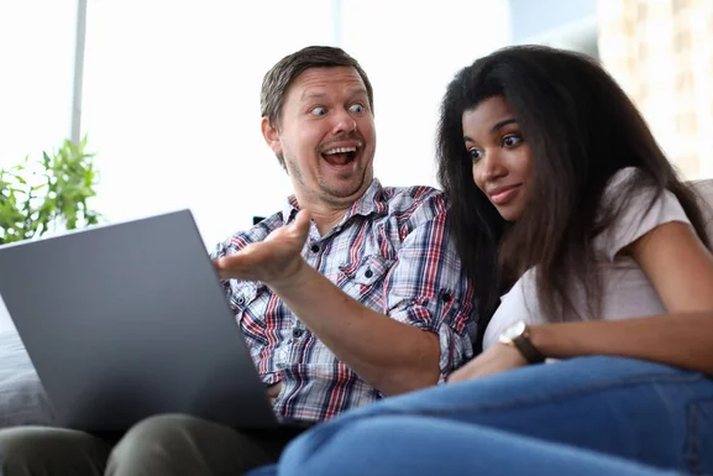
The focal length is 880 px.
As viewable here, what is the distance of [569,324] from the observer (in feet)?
3.36

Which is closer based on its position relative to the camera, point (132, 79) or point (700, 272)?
point (700, 272)

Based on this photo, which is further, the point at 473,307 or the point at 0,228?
the point at 0,228

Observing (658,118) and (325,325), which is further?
(658,118)

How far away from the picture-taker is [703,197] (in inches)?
50.8

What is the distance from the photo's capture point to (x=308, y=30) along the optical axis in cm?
451

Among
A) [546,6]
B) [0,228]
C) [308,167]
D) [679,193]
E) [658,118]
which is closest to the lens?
[679,193]

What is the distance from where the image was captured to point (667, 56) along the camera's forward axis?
12.2ft

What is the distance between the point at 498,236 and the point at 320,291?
38 cm

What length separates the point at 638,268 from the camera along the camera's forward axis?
3.82 feet

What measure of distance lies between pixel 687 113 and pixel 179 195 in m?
2.17

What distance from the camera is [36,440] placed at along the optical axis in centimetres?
119

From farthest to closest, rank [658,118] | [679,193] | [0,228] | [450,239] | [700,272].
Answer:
1. [658,118]
2. [0,228]
3. [450,239]
4. [679,193]
5. [700,272]

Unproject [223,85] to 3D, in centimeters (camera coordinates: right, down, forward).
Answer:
(-61, -70, 405)

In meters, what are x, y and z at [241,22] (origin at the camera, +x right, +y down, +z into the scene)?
(-0.54, -1.02, 4.17)

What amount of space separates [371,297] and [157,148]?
250 cm

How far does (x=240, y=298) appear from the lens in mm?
1626

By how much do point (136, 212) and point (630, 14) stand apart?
2.30m

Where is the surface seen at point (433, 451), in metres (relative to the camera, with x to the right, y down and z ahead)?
(0.06, 0.16, 0.64)

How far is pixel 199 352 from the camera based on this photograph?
3.44 feet

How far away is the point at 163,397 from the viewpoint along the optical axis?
3.78 ft

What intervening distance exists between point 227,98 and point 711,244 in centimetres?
310

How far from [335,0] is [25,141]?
1974mm
